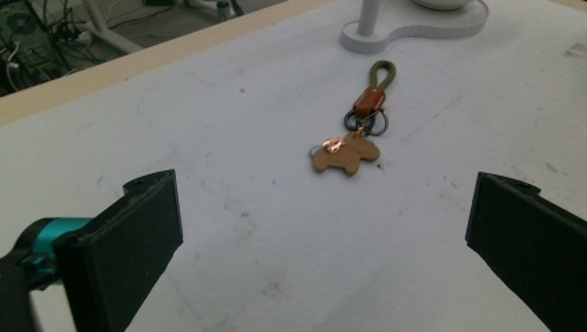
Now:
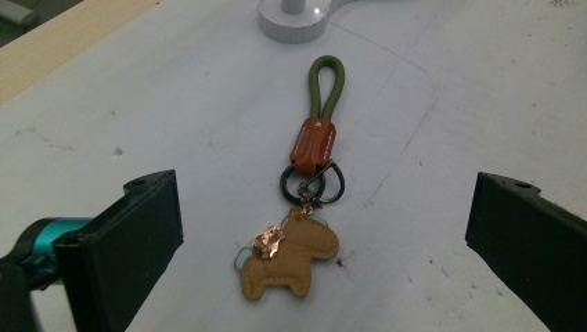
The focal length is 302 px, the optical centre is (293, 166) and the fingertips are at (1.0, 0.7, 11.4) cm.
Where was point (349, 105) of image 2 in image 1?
[397, 90]
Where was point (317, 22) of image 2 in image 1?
[380, 42]
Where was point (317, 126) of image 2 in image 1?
[374, 91]
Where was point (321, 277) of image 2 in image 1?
[365, 170]
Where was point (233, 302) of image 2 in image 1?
[305, 171]
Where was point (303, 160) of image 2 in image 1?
[362, 106]
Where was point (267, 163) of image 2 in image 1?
[337, 110]
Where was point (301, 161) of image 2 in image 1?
[360, 106]
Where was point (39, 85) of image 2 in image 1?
[200, 54]
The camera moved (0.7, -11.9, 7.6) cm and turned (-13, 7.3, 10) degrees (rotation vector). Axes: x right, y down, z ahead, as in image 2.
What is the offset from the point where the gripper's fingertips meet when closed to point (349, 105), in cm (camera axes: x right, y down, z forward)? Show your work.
Same point in image 1: (397, 90)
Lens distortion: small
Without the rotation = (397, 90) rotated by (13, -7.3, -10) degrees = (342, 0)
Parallax in y = 0 - 105 = -105 px
Pixels from centre = 0 - 166 = -166 px
Depth = (focal length * move down - pixels from centre * move ahead) / parallax = (302 * (-11.9) - (-166) * 7.6) / (-105) = (-3593.8 - (-1261.6)) / (-105) = -2332.2 / (-105) = 22.2 cm
Right of the camera = (x - centre x) * depth / focal length = (349 - 293) * 22.2 / 302 = 4.1 cm
Down from the camera = (y - centre y) * depth / focal length = (105 - 166) * 22.2 / 302 = -4.5 cm
From the fingertips = (right, down, depth) - fingertips = (4.1, -4.5, 22.2) - (1.0, 0.7, 11.4) = (3.1, -5.2, 10.8) cm
Would closing now pinch that exact spot? no
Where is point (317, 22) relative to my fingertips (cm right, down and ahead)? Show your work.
Same point in image 1: (380, 42)
Lens distortion: small
Without the rotation = (380, 42) rotated by (13, -7.3, -10) degrees = (317, -55)
Parallax in y = -55 - 22 = -77 px
Pixels from centre = -55 - 166 = -221 px
Depth = (focal length * move down - pixels from centre * move ahead) / parallax = (302 * (-11.9) - (-221) * 7.6) / (-77) = (-3593.8 - (-1679.6)) / (-77) = -1914.2 / (-77) = 24.9 cm
Right of the camera = (x - centre x) * depth / focal length = (317 - 293) * 24.9 / 302 = 2.0 cm
Down from the camera = (y - centre y) * depth / focal length = (22 - 166) * 24.9 / 302 = -11.9 cm
From the fingertips = (right, down, depth) - fingertips = (2.0, -11.9, 24.9) - (1.0, 0.7, 11.4) = (1.0, -12.6, 13.5) cm
Would closing now pinch that exact spot? no
